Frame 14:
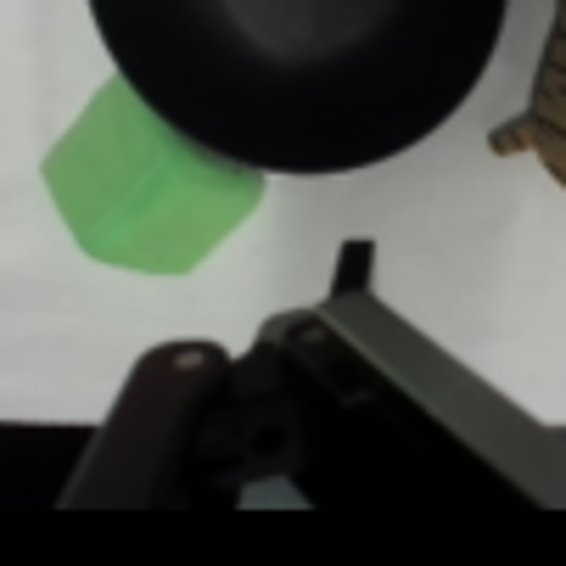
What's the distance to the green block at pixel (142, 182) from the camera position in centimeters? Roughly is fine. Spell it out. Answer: thirty-five centimetres
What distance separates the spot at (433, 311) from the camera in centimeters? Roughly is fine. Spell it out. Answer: forty-three centimetres
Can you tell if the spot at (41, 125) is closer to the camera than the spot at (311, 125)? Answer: no
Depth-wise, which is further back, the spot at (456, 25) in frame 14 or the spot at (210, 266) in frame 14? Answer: the spot at (210, 266) in frame 14
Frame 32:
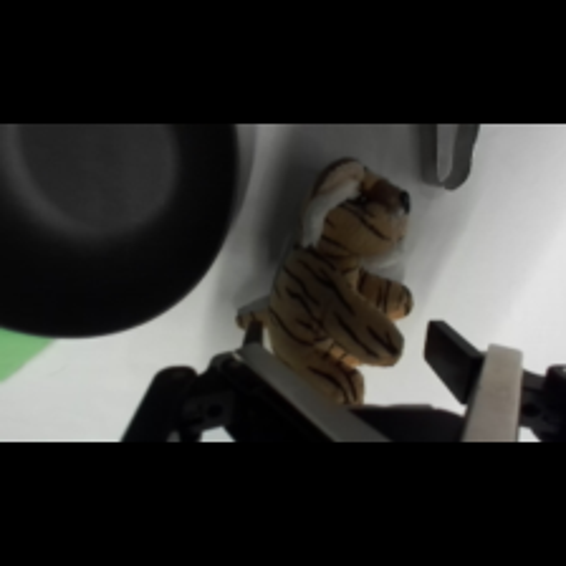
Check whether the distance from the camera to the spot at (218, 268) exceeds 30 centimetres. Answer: no
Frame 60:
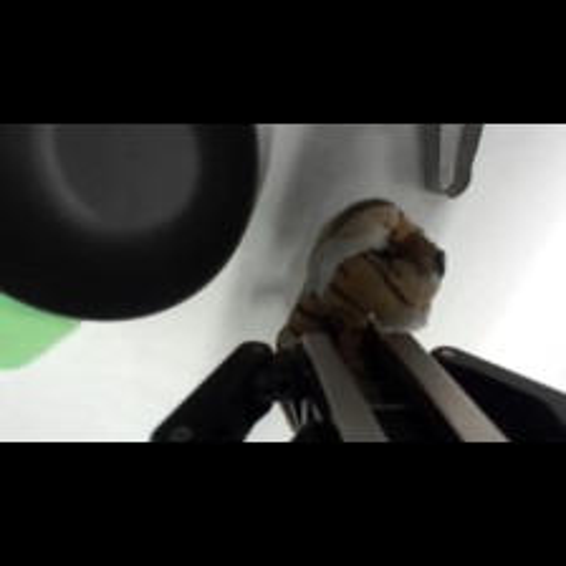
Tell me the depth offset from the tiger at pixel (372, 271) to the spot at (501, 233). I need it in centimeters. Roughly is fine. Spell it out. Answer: eleven centimetres
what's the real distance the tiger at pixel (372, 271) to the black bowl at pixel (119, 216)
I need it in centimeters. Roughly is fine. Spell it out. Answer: eighteen centimetres
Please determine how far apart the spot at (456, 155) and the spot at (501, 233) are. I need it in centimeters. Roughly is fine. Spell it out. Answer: seven centimetres
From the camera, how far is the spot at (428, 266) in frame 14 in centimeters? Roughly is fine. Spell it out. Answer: forty-one centimetres
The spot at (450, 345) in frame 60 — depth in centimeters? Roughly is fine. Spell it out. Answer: twenty-seven centimetres
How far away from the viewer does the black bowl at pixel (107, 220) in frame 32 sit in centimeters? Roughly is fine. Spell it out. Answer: twenty centimetres
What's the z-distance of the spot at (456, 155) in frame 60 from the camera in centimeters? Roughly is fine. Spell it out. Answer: twenty-one centimetres
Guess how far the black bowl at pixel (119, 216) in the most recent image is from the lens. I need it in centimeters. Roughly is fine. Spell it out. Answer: twenty-one centimetres
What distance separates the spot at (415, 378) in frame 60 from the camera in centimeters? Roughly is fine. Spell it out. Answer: nine centimetres
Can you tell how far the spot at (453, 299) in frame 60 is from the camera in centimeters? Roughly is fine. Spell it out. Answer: twenty-five centimetres
